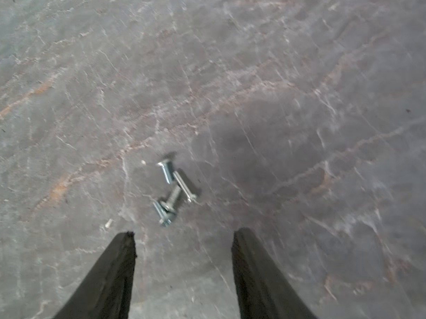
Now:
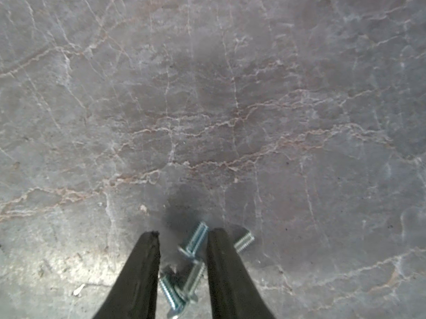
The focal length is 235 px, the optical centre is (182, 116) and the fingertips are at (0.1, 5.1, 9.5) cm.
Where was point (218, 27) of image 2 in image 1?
[175, 54]
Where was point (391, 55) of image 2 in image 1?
[278, 37]
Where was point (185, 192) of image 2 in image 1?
[167, 147]
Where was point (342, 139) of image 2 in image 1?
[260, 92]
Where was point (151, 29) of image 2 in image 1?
[141, 66]
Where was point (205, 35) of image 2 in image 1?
[169, 60]
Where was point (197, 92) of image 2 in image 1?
[167, 89]
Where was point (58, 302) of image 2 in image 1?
[96, 234]
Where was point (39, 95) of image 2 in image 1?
[89, 112]
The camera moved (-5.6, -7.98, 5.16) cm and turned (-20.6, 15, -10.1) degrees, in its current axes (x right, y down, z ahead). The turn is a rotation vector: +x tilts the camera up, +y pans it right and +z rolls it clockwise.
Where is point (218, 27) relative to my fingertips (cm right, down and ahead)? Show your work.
Same point in image 1: (175, 54)
Lens distortion: small
Without the rotation = (175, 54) rotated by (20.6, -15, 10.1) degrees = (126, -63)
Disparity in x = 126 − 218 = -92 px
Pixels from centre = 126 − 182 = -56 px
Depth = (focal length × move right − pixels from centre × move ahead) ÷ disparity = (235 × (-5.6) − (-56) × 5.16) ÷ (-92) = (-1316 − (-288.96)) ÷ (-92) = -1027.04 ÷ (-92) = 11.2 cm
Right of the camera ≈ 1.7 cm
Down from the camera ≈ -3.9 cm
From the fingertips = (right, down, depth) − fingertips = (1.7, -3.9, 11.2) − (0.1, 5.1, 9.5) = (1.6, -9.0, 1.7) cm
If I closed now, would that point be between the fingertips? no
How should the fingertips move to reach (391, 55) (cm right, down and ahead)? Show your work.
Same point in image 1: (278, 37)
Lens distortion: small
Without the rotation = (278, 37) rotated by (20.6, -15, 10.1) degrees = (244, -46)
Disparity in x = 244 − 391 = -147 px
Pixels from centre = 244 − 182 = 62 px
Depth = (focal length × move right − pixels from centre × move ahead) ÷ disparity = (235 × (-5.6) − 62 × 5.16) ÷ (-147) = (-1316 − 319.92) ÷ (-147) = -1635.92 ÷ (-147) = 11.1 cm
Right of the camera ≈ 9.9 cm
Down from the camera ≈ -2.7 cm
From the fingertips = (right, down, depth) − fingertips = (9.9, -2.7, 11.1) − (0.1, 5.1, 9.5) = (9.8, -7.8, 1.6) cm
If I closed now, would that point be between the fingertips? no
